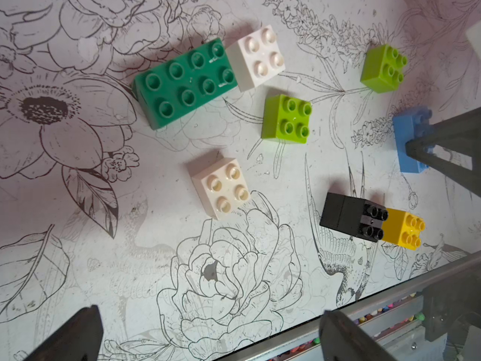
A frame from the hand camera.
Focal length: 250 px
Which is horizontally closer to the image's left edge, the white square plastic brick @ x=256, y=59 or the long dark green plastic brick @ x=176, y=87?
the long dark green plastic brick
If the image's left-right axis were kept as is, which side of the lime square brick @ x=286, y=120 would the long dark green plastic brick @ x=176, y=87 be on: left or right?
left
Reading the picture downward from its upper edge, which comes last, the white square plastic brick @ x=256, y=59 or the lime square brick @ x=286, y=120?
the lime square brick
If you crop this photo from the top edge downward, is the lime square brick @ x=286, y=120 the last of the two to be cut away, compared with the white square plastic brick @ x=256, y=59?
yes
